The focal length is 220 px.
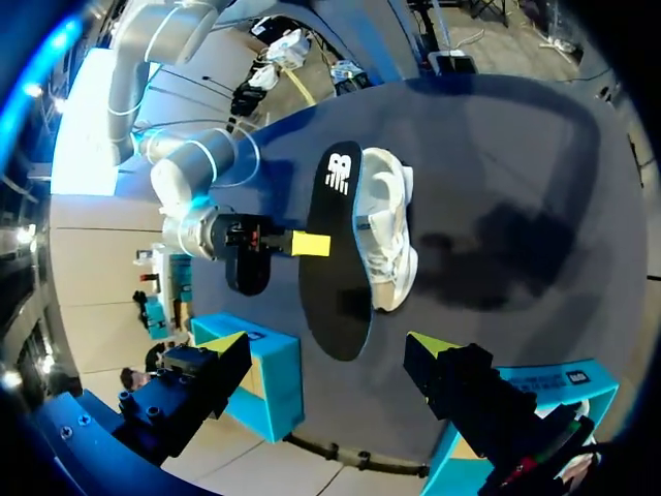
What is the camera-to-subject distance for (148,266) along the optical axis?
5.088 feet

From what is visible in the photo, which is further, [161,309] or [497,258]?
[161,309]

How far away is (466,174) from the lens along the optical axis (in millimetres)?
335

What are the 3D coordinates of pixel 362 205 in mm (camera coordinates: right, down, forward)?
(59, -85, 378)

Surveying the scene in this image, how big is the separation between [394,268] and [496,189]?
25.3cm

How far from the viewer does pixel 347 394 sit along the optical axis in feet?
1.508

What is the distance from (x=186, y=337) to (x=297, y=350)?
5.275 ft

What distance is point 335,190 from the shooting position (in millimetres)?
238

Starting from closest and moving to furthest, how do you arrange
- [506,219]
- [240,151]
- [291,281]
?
1. [506,219]
2. [291,281]
3. [240,151]

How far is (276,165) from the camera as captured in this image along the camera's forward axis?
0.589 metres

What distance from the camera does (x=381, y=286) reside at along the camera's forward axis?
35.9 cm

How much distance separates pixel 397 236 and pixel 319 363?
1.245ft

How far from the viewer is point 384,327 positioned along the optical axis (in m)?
0.422

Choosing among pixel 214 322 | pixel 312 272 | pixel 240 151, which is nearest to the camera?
pixel 312 272

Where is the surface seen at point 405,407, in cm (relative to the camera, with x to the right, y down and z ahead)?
(17.4, 35.1, 38.3)

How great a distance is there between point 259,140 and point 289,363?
2.252 feet

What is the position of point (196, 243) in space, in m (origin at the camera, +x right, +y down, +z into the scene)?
(-0.207, -0.015, 0.299)

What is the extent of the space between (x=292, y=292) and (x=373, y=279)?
0.263 m

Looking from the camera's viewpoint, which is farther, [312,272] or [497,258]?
[497,258]

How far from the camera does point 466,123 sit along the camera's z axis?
32.2 cm

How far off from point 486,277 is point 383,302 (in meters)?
0.201

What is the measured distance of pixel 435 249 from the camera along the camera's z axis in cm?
37.3
